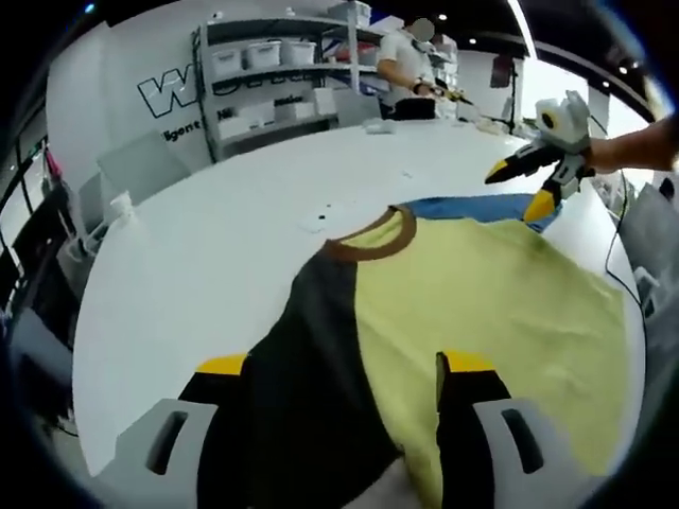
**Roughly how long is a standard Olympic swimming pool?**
50 metres

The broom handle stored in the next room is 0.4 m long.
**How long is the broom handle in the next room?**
0.4 m

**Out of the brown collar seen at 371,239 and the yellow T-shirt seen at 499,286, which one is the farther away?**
the brown collar

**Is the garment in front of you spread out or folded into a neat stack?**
It is spread out on the table.

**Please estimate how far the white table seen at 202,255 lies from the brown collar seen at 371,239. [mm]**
231 millimetres

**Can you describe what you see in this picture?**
A yellow shirt with a dark sleeve, a blue sleeve and a brown collar lies on a white table, with gripper jaws in the foreground, another hand-held gripper at the right, and a person and shelves in the background.

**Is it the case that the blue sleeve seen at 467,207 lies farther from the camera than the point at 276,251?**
yes

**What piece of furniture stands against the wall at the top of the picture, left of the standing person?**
A metal shelving unit

